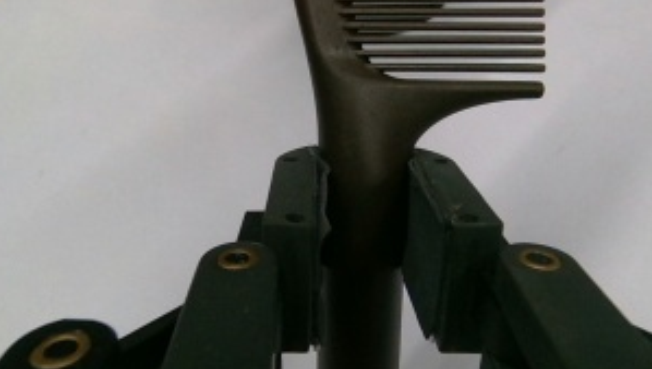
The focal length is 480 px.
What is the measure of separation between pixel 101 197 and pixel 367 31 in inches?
6.32

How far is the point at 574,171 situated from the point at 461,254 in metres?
0.14

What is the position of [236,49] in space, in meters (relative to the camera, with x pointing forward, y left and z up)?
(0.241, 0.045, 0.069)

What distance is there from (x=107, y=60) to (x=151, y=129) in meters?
0.06

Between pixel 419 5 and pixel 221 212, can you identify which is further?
pixel 221 212

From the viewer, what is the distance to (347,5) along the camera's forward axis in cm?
8.1

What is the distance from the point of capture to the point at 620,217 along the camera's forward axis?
17.6 centimetres

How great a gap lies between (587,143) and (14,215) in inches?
9.53

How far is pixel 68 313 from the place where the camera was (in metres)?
0.17

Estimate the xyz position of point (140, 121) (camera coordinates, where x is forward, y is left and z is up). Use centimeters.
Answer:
(22.1, 8.6, 3.0)

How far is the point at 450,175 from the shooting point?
0.09m

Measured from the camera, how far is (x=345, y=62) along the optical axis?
8.2cm

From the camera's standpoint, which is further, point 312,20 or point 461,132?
point 461,132

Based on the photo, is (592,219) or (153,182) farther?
(153,182)

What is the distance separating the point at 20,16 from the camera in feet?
0.89

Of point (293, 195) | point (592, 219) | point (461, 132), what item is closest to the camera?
point (293, 195)

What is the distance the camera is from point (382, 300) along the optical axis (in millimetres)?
92

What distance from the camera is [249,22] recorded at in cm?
25.0

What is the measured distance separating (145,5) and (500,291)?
0.26 metres

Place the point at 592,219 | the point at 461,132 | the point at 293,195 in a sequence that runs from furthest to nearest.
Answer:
the point at 461,132 → the point at 592,219 → the point at 293,195

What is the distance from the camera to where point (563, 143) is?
0.20m

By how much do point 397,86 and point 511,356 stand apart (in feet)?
0.15

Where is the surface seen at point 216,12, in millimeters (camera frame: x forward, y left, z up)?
(258, 59, 94)
